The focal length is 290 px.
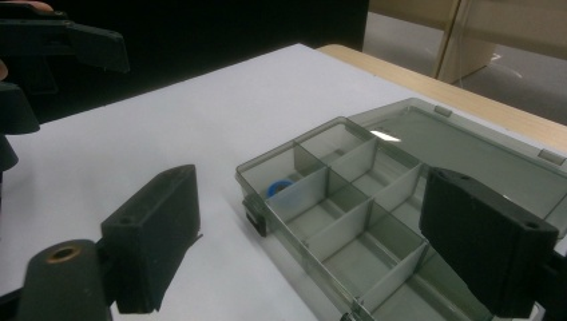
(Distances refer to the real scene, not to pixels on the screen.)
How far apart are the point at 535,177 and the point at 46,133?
0.58 meters

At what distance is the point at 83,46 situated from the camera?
0.20 metres

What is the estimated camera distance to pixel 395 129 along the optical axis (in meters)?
0.34

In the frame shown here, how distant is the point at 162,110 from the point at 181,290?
290mm

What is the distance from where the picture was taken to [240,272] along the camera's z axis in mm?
225

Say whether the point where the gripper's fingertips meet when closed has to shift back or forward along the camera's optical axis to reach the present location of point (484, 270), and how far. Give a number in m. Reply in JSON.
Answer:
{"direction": "back", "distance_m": 0.048}

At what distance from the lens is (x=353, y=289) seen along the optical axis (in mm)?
210

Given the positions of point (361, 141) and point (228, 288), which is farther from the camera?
point (361, 141)

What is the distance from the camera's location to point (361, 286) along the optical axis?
0.693 ft

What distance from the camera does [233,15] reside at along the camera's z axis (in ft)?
2.52

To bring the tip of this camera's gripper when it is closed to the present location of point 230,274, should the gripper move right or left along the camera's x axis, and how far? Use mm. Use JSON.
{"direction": "left", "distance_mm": 49}

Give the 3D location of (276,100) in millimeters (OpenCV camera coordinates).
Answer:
(-10, -87, 428)

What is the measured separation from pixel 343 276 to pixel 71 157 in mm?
346

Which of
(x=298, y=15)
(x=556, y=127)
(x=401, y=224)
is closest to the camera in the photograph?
(x=401, y=224)

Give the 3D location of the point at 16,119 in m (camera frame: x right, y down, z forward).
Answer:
(-0.123, -0.019, 0.133)

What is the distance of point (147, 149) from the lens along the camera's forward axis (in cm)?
35.8

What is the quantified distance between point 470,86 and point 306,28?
120.9 centimetres

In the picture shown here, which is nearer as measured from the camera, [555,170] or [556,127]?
[555,170]

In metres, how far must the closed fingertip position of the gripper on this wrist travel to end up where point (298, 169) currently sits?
0.18

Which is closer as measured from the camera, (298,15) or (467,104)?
(467,104)

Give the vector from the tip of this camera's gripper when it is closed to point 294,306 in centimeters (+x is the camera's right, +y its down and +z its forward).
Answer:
(0.0, 9.6, 9.1)

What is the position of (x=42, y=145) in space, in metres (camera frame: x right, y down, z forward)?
(-0.315, -0.020, 0.377)

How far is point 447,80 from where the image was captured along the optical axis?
1613mm

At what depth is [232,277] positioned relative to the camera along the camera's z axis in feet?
0.73

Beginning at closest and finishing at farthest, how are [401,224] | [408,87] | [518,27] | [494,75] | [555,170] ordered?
[401,224]
[555,170]
[408,87]
[518,27]
[494,75]

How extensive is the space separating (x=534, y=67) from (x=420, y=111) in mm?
2044

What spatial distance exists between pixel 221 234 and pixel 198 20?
638 millimetres
